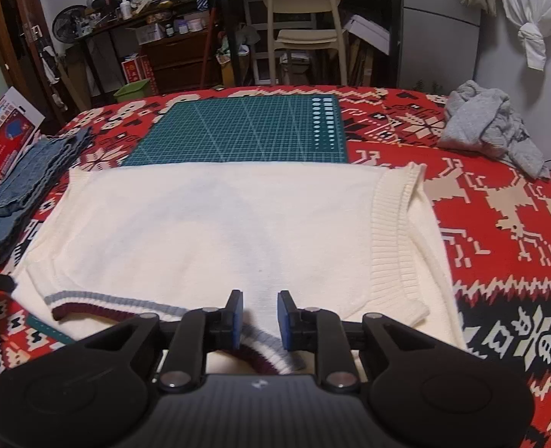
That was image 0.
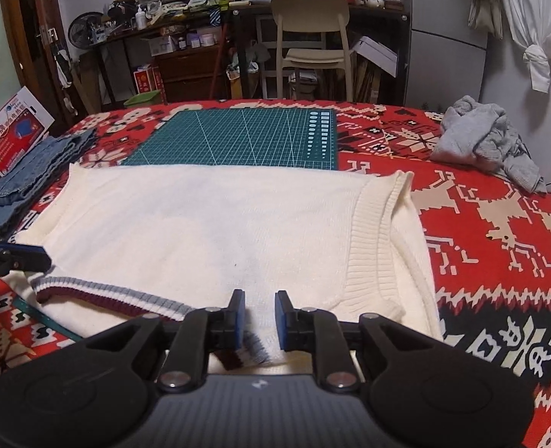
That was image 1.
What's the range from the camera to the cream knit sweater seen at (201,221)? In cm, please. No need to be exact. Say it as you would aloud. Twenty-three centimetres.
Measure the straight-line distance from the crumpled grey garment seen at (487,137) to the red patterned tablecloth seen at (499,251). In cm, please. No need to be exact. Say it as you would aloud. Eighteen centimetres.
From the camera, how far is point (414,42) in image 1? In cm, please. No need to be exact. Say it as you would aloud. One hundred seventeen centimetres.
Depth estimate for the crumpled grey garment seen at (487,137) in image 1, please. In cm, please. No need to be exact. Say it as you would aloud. Twenty-nine centimetres.
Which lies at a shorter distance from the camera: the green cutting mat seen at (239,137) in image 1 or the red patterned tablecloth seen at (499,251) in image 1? The red patterned tablecloth.
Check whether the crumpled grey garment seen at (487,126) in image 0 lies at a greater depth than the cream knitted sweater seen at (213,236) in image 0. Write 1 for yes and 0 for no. 1
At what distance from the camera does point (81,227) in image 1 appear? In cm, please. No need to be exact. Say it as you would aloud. Twenty-four centimetres.
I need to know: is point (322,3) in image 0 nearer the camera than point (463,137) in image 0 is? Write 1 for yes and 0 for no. 0
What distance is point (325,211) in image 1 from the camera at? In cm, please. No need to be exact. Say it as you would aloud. Twenty-three centimetres.
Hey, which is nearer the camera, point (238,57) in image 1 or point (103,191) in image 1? Point (103,191) in image 1.
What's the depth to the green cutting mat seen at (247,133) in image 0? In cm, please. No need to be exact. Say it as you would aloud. Thirty-seven centimetres.
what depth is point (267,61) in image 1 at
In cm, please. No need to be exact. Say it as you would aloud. One hundred sixty-nine centimetres.
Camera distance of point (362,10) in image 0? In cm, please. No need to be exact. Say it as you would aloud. One hundred twenty-six centimetres.
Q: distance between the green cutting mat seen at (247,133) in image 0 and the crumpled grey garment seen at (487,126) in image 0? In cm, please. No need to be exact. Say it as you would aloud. Thirty-three centimetres.
